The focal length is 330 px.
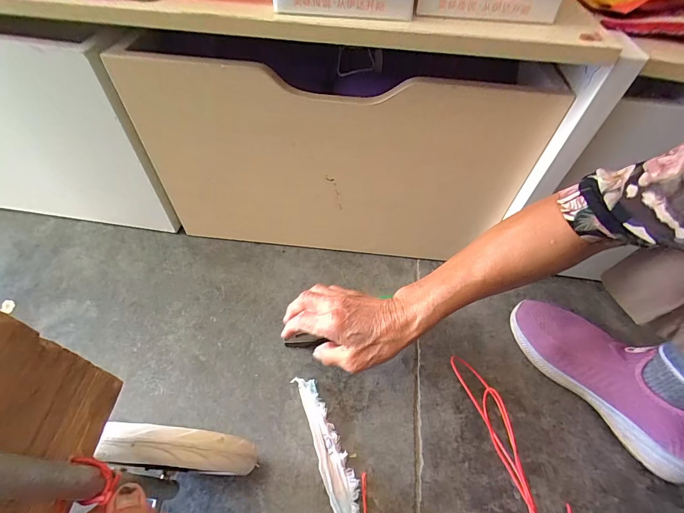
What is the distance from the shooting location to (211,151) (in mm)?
415

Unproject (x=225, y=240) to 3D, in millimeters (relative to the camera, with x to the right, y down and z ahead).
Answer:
(-193, -26, 545)

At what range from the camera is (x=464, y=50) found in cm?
28.0

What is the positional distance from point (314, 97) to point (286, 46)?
55 millimetres

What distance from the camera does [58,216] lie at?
56.1 centimetres

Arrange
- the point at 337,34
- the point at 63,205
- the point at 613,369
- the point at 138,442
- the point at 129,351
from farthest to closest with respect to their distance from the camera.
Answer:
the point at 63,205
the point at 129,351
the point at 613,369
the point at 337,34
the point at 138,442

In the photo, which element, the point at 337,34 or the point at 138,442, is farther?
the point at 337,34

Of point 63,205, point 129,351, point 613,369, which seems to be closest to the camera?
point 613,369

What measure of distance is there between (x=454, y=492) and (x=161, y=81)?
1.772 feet

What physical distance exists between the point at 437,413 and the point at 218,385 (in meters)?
0.272

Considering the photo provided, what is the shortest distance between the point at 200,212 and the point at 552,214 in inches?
17.62

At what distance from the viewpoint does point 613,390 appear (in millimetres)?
376

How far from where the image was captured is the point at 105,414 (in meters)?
0.215

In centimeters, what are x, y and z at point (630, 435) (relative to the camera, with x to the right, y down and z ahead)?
(32.8, 20.3, 37.5)

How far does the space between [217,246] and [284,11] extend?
35.3 centimetres

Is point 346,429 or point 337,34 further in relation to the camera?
point 346,429

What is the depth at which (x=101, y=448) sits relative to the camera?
0.789 feet

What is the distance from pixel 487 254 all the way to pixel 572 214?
7.5 centimetres

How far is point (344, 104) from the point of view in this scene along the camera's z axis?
35.7cm

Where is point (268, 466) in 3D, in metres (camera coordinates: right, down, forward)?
(-0.081, 0.231, 0.364)

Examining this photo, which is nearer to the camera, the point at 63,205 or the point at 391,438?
the point at 391,438

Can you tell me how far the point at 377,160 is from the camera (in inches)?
16.27

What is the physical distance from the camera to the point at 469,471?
1.210 feet
